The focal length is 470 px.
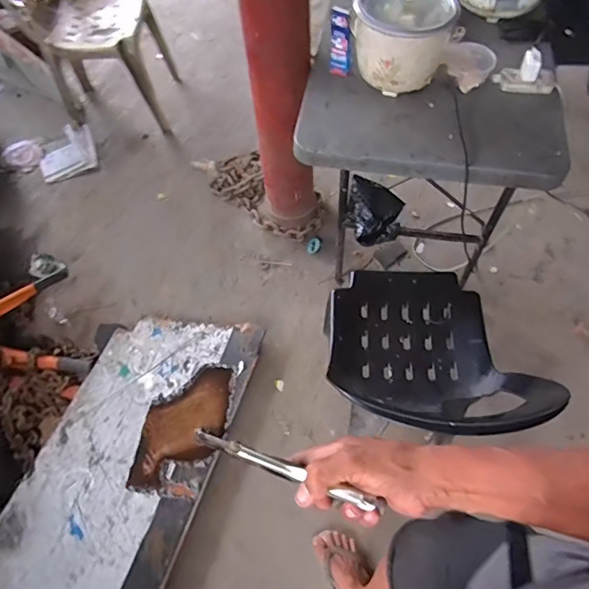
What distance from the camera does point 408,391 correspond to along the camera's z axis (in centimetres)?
110.3

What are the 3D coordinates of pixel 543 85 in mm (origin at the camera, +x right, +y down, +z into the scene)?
(605, -508, 1096)

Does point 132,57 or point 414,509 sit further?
point 132,57

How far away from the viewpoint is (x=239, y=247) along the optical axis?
1770 mm

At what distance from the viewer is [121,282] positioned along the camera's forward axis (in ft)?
5.600

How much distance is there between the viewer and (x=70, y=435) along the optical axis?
1427 millimetres

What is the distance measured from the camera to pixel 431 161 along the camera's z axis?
1.000 m

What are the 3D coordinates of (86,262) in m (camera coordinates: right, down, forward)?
(-0.770, -0.121, 1.761)

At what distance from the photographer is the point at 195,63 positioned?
7.623ft

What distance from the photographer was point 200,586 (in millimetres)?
1263

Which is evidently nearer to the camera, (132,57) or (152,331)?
(152,331)

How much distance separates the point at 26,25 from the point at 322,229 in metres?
1.341

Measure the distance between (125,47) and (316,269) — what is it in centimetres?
114.4

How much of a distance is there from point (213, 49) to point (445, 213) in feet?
4.681

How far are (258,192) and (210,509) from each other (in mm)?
1123

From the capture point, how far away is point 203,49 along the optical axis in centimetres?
235.1

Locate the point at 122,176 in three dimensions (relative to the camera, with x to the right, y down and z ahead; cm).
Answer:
(-73.9, -51.1, 201.8)

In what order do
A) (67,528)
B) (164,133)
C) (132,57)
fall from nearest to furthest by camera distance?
(67,528), (132,57), (164,133)

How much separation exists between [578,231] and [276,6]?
1435mm

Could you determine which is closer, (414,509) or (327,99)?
(414,509)

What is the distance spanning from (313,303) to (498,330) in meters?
0.611

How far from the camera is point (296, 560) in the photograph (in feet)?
4.213

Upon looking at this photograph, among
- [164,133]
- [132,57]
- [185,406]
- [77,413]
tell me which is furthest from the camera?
[164,133]
